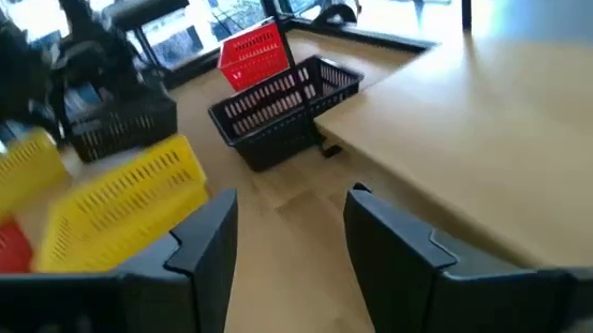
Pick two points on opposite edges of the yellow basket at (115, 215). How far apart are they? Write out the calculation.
True span ≈ 18.1 cm
Edge pixels: (35, 261), (200, 168)
Span in the image = √((200 - 35)² + (261 - 168)²) = 189 px
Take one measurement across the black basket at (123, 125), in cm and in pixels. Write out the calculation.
True span ≈ 6.3 cm
Edge pixels: (117, 102), (130, 148)
Span in the image = √((130 - 117)² + (148 - 102)²) = 48 px
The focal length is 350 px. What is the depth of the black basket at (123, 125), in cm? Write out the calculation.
Distance = focal length · true span / span in the image = 350 · 6.3 / 48 = 45.9 cm
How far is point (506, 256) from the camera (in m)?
0.172
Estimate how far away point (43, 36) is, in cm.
36.6
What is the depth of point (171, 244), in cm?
6.8
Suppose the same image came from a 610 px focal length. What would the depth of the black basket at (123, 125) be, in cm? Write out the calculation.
Distance = focal length · true span / span in the image = 610 · 6.3 / 48 = 80.1 cm
